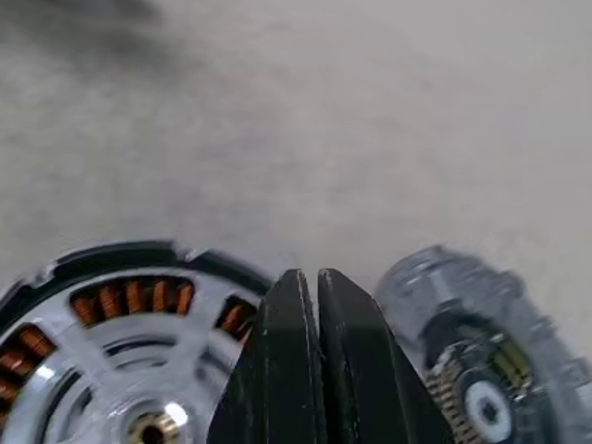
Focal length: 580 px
[INFO] the surface at (454, 421) distance from viewpoint: 0.151 m
[INFO] lens-to-lid at (504, 402) distance: 0.166 m
[INFO] the rotor at (103, 417) depth value: 0.110 m
[INFO] the surface at (356, 422) or the surface at (399, 202) farther away: The surface at (399, 202)
[INFO] distance from camera to the surface at (380, 344): 0.077 m
